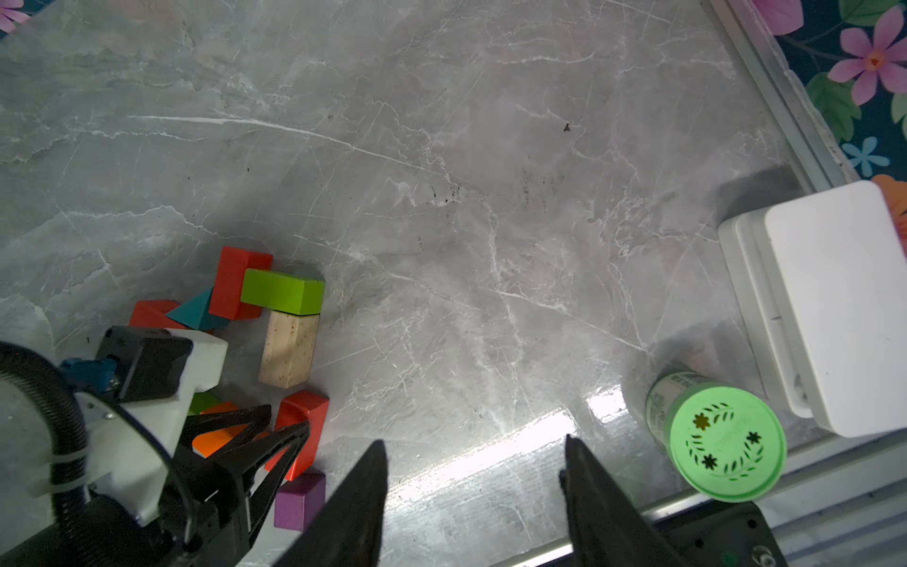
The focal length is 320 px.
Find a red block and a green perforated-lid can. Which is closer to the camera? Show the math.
Red block: pixel (235, 285), depth ≈ 29.1 cm
Green perforated-lid can: pixel (722, 441), depth ≈ 20.4 cm
Compare the depths: 20.4 < 29.1
Answer: green perforated-lid can
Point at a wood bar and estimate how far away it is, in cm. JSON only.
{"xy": [290, 348], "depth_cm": 28.1}
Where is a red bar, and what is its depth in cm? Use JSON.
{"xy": [313, 430], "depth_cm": 28.9}
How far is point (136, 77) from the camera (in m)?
0.35
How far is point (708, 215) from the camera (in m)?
0.26
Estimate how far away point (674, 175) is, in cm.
26.2
